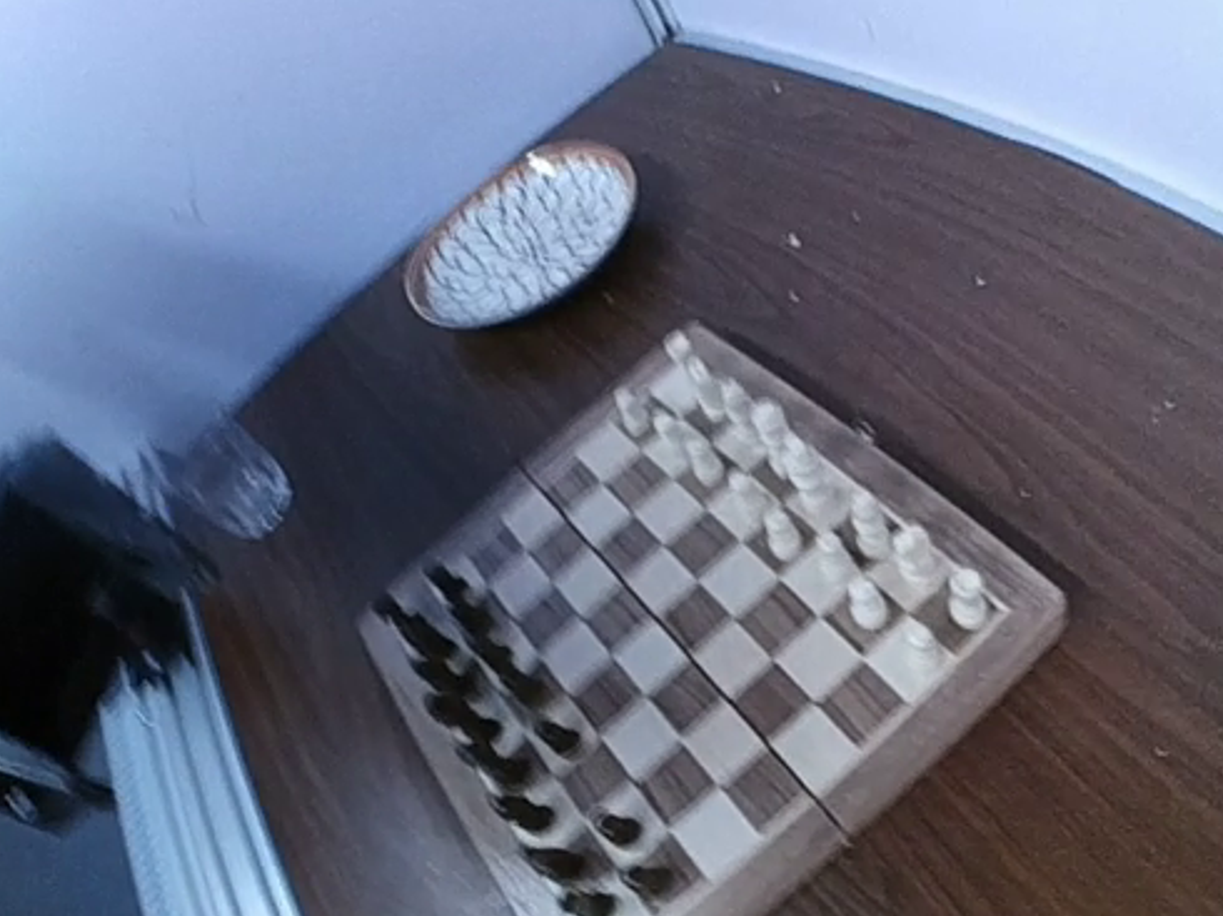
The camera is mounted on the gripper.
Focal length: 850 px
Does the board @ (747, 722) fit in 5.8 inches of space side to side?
nope
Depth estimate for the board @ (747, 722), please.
approx. 37.4 centimetres
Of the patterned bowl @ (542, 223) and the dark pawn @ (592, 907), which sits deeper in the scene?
the patterned bowl
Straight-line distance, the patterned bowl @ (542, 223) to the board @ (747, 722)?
approx. 47.6 centimetres
